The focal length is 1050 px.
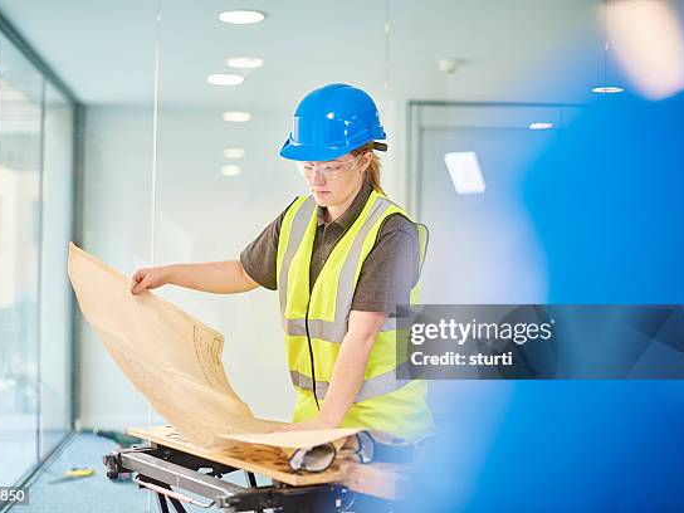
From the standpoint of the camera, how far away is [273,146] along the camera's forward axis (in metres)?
3.20

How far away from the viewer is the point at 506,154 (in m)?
3.15

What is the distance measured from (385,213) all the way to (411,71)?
94 cm

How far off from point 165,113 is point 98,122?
0.70 feet

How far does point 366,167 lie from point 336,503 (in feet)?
2.71

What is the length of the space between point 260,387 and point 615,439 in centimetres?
107

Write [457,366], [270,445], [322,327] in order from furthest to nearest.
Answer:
1. [457,366]
2. [322,327]
3. [270,445]

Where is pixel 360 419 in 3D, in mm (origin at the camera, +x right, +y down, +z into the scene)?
(40, 355, 2298)

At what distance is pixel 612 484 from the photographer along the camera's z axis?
314cm

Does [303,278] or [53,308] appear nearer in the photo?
[303,278]

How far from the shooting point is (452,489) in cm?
309

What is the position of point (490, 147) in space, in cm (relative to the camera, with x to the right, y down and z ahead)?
(45, -33, 316)

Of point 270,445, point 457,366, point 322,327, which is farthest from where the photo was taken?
point 457,366

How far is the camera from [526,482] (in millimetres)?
3127

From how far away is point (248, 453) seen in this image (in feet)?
6.54

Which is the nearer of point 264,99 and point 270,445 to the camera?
point 270,445

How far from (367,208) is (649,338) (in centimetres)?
121

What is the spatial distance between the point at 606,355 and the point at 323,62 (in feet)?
4.00

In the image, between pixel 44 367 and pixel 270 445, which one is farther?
pixel 44 367

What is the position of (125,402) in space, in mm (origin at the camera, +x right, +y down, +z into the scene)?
(-675, 456, 3266)

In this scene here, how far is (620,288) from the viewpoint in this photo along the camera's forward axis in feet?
10.4

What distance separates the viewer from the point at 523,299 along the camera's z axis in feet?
10.2

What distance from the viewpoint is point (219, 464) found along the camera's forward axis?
2202mm
